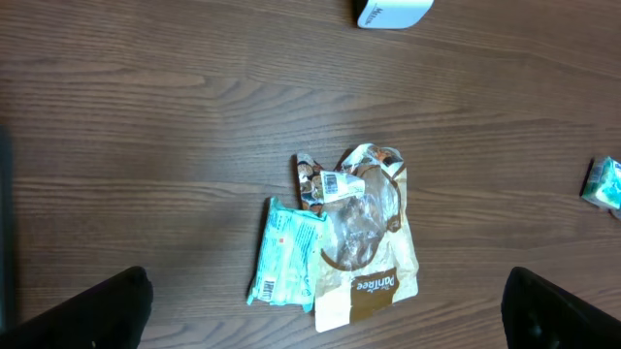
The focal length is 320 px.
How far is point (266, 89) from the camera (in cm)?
38.3
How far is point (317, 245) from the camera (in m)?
0.367
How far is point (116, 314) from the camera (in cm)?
7.9
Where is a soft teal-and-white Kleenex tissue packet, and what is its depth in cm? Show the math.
Location: (287, 269)
Edge pixels: (279, 304), (300, 211)
Span in pixels = √((300 − 279)² + (304 − 211)²) = 95 px
True span ≈ 11.3 cm
Distance from the camera = focal length × true span ÷ span in pixels = 320 × 11.3 ÷ 95 = 38.1 cm
